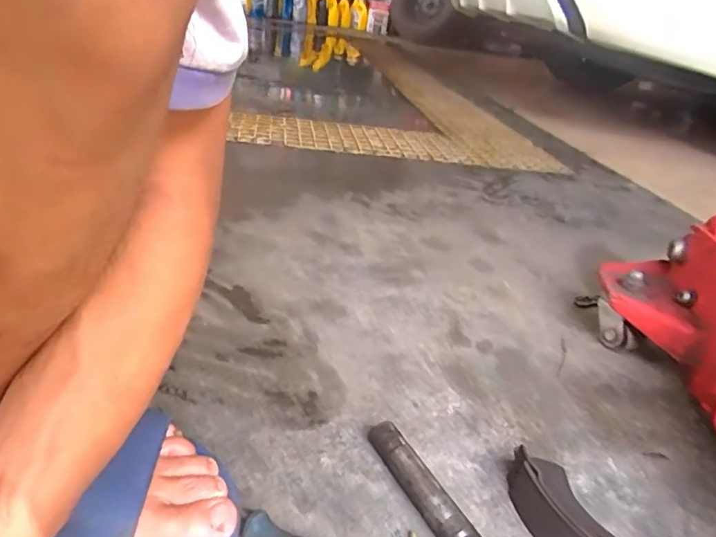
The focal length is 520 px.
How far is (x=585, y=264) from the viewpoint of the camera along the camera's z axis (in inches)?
33.62

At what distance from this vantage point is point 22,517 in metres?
0.202

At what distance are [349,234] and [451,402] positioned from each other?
0.380 m

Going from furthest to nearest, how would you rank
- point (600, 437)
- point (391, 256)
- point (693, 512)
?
point (391, 256), point (600, 437), point (693, 512)

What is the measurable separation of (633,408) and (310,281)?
39.1cm

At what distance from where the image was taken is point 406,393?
1.695 ft

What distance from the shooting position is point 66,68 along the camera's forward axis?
10.6cm

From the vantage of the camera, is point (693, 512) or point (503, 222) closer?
point (693, 512)

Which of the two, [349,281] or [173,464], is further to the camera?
[349,281]

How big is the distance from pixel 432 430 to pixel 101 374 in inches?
12.60

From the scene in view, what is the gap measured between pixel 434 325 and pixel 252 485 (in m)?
0.308

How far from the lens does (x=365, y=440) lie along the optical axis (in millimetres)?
452

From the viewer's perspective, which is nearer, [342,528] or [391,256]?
[342,528]

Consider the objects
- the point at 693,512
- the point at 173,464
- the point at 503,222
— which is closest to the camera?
the point at 173,464

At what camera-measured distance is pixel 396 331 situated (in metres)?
0.606

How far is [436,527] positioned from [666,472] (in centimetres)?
24.0

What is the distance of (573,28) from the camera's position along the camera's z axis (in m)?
1.488

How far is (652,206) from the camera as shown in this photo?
3.807 feet

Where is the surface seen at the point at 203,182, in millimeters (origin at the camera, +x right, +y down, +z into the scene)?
(-85, -47, 279)

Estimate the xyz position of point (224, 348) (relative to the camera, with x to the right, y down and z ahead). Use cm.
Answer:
(-13.9, 8.3, 53.0)

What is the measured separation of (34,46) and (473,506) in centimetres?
41.5

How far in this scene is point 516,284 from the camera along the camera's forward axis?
0.758 meters

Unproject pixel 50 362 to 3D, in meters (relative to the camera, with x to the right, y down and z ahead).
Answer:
(-0.143, 0.044, 0.234)
